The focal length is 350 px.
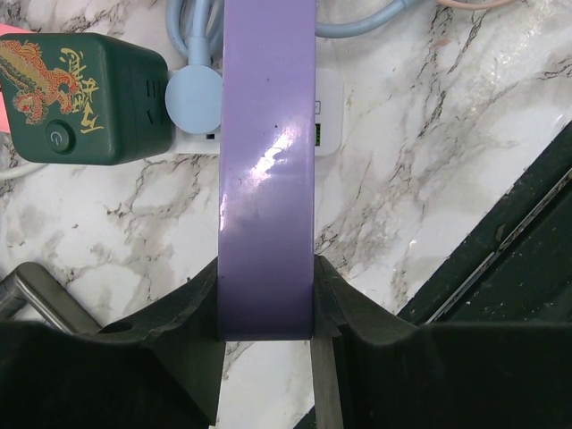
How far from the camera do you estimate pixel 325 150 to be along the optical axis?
203 millimetres

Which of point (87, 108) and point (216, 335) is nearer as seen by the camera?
point (216, 335)

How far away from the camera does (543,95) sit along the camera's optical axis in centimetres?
20.6

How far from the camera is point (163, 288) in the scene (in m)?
0.276

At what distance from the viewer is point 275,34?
11.1cm

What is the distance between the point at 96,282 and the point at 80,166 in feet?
0.311

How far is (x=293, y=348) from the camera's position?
273 mm

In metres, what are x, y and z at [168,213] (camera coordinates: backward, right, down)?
(-0.260, -0.089, -0.004)

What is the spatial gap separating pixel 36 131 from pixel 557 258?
0.310m

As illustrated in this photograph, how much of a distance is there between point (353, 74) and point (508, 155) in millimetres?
109

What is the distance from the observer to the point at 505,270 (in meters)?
0.238

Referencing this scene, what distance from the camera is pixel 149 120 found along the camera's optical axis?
7.07 inches

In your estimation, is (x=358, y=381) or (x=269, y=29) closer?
(x=358, y=381)

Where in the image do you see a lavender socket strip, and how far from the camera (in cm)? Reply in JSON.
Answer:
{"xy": [267, 162], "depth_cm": 11.3}

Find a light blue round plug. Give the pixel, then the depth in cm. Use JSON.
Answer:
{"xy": [194, 94], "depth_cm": 18.6}

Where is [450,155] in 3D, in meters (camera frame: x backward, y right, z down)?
(-0.222, 0.103, -0.040)

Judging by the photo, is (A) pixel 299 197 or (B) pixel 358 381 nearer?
(B) pixel 358 381

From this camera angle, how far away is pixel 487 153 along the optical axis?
21.8cm

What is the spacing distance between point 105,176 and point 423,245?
0.235 m
